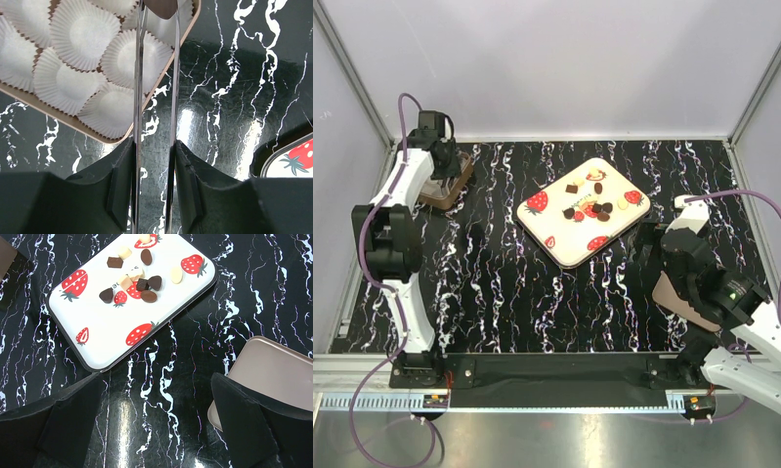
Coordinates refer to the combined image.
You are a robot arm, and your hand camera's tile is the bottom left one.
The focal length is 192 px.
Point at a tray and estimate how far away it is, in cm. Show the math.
Location: (98, 344)
Edges: (66, 340), (188, 242)
Size in pixels = √((188 - 66)² + (340 - 242)²) = 156 px
Real size ≈ 35.7 cm
Depth = focal length × real size / size in pixels = 192 × 35.7 / 156 = 43.9 cm
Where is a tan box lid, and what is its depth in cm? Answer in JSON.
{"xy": [274, 375], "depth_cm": 33.9}
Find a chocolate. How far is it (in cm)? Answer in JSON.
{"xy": [141, 284], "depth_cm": 42.1}
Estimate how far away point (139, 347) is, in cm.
40.5
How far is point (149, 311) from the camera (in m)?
0.417
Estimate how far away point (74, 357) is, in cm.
42.8
